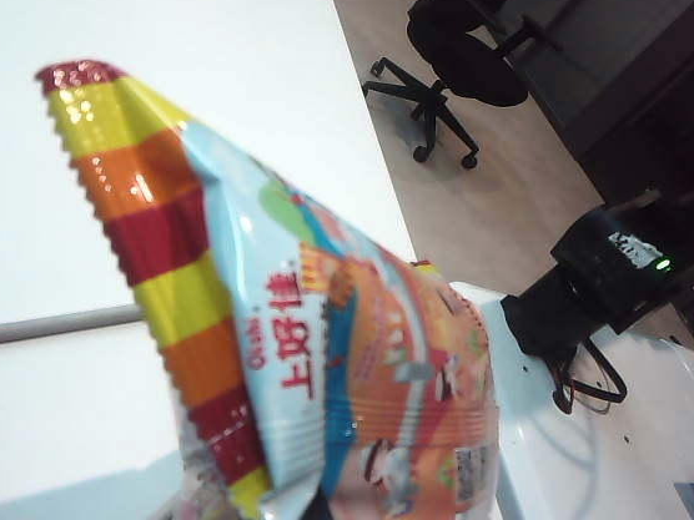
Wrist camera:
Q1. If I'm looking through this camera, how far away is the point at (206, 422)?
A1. 80 millimeters

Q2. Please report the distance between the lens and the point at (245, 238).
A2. 83 millimeters

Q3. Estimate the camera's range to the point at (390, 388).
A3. 102 millimeters

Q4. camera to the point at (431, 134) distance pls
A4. 2602 millimeters

